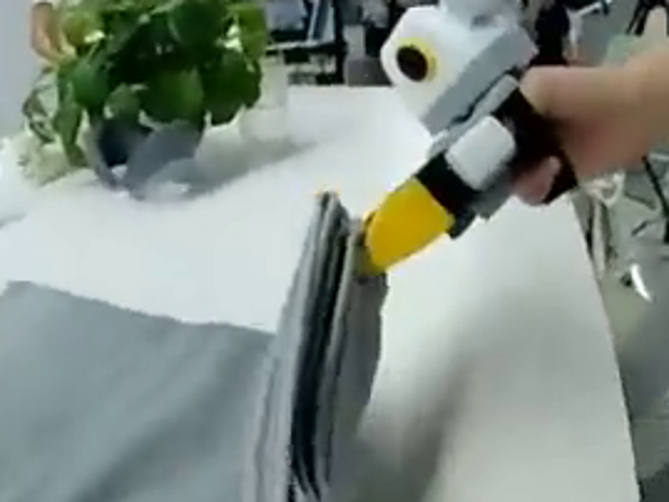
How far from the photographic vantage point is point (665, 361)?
10.44 inches

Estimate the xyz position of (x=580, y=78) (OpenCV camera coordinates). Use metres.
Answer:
(0.139, -0.099, 0.263)

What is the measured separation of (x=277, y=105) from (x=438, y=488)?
28.04 inches

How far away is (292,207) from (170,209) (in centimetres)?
13.3

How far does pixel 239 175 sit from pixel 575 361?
503 mm

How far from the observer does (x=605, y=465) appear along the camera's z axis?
8.34 inches

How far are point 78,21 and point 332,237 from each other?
2.326 feet

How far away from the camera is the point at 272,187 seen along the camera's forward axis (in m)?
0.624

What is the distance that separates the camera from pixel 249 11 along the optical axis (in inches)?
29.84

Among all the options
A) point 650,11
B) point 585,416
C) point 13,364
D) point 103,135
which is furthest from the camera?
point 650,11

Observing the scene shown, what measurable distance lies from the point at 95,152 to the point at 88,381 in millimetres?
456

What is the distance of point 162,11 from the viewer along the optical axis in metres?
0.604

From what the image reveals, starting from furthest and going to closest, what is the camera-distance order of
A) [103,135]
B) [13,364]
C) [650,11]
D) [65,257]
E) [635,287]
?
[650,11] → [635,287] → [103,135] → [65,257] → [13,364]

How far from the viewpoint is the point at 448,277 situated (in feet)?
1.303

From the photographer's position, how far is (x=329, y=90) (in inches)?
65.20

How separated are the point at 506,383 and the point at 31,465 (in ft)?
0.825

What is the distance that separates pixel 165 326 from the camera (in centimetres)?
32.0

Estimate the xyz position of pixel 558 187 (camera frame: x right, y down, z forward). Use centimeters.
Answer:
(13.2, -3.9, 29.0)

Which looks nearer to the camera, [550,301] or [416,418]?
[416,418]

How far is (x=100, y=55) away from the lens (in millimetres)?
618

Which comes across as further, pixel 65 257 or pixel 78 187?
pixel 78 187

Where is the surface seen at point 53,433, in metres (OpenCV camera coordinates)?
(-0.143, 0.091, 0.228)

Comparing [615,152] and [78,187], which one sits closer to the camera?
[615,152]
